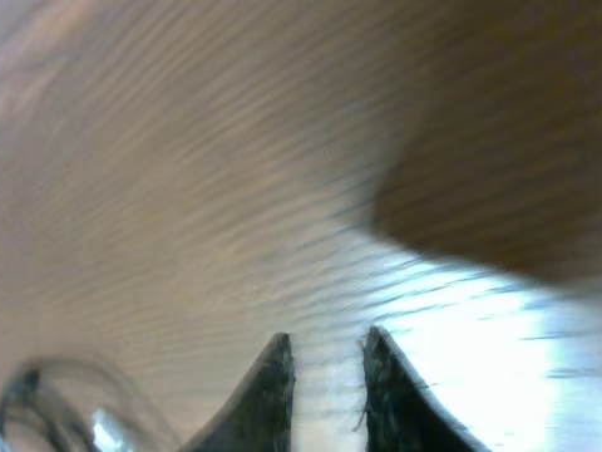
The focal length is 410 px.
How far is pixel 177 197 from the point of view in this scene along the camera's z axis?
0.158m

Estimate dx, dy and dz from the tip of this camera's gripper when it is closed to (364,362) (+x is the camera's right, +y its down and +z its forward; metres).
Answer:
(0.017, 0.011, 0.041)

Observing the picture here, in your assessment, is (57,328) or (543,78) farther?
(57,328)

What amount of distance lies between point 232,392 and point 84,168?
114 mm

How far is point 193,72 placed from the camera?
14.0 centimetres

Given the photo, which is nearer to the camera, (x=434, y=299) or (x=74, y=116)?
(x=434, y=299)

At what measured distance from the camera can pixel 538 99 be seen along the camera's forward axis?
0.312 ft

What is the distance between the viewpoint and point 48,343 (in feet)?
0.754

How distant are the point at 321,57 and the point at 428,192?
0.050 m

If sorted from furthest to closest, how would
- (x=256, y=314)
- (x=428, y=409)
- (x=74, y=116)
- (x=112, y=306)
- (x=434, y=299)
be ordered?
(x=112, y=306) → (x=74, y=116) → (x=256, y=314) → (x=434, y=299) → (x=428, y=409)

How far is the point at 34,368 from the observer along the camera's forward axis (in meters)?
0.244

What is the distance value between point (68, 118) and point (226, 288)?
0.100 metres

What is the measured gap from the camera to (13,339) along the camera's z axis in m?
0.247

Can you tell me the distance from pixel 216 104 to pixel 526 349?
122 millimetres

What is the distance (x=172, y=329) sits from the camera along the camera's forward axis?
17.8 cm

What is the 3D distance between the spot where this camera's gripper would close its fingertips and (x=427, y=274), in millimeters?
46

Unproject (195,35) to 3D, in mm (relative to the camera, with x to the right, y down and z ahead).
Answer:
(-35, -63, 137)

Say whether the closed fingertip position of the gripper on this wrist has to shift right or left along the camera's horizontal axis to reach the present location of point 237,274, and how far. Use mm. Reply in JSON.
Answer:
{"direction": "left", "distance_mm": 28}

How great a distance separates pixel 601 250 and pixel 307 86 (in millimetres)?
90

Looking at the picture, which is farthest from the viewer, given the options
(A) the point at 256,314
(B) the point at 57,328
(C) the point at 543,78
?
(B) the point at 57,328

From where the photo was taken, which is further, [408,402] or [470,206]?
[470,206]

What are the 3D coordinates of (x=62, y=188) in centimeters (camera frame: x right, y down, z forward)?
(-10.9, -1.7, 19.0)

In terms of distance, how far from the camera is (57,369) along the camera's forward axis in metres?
0.233

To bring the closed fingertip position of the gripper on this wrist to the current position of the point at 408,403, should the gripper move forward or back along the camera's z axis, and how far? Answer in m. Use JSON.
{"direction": "back", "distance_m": 0.030}

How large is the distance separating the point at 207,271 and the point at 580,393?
5.01 inches

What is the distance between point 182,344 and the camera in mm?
177

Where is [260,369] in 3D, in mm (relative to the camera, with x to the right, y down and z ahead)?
(-8, 27, 78)
